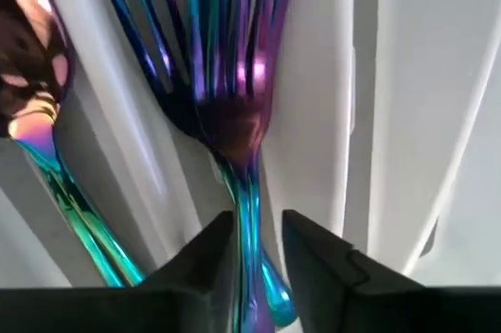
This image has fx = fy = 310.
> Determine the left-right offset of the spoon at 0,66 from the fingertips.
left by 0.068 m
